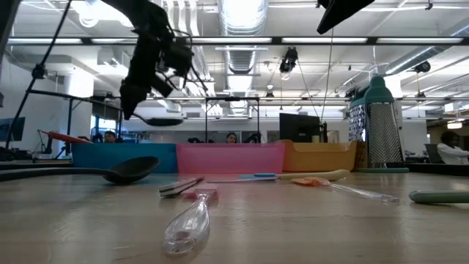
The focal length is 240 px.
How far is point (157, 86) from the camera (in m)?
0.58
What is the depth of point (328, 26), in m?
0.37
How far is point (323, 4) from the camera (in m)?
0.45
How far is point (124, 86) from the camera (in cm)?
50.0
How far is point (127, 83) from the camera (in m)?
0.50
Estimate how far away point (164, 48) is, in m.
0.59
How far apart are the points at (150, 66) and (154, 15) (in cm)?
11.6
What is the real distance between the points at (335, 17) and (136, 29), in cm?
41.1
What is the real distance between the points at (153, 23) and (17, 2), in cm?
24.0
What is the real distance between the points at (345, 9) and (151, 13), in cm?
41.4
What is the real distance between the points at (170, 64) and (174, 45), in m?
0.05
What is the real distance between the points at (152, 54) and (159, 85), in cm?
7.2
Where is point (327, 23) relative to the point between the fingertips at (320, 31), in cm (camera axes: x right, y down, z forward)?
0.7, -0.7, -1.0
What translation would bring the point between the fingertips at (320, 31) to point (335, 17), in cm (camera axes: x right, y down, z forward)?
1.7, -1.5, -1.5
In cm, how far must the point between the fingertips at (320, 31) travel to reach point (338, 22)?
2.8
